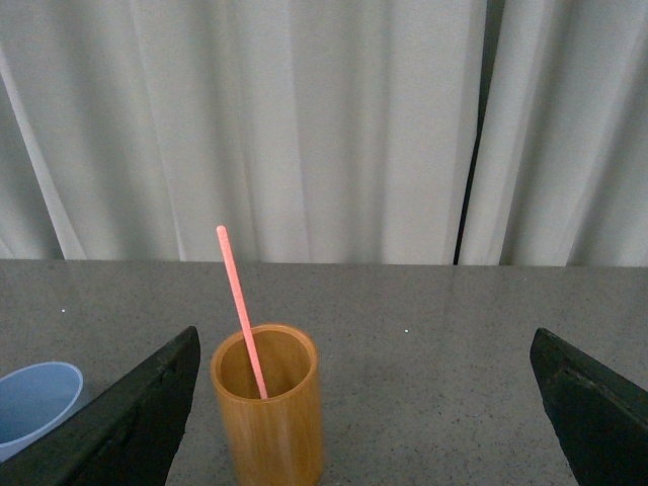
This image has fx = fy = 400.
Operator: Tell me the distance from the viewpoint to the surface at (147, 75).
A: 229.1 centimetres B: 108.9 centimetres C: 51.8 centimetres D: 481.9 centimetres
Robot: C
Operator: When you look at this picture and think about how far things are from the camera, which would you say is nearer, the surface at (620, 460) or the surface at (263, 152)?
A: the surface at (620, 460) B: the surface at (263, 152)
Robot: A
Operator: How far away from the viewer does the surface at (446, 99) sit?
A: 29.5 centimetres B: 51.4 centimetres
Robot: B
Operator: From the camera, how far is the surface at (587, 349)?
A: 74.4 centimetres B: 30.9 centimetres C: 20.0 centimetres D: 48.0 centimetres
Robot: D
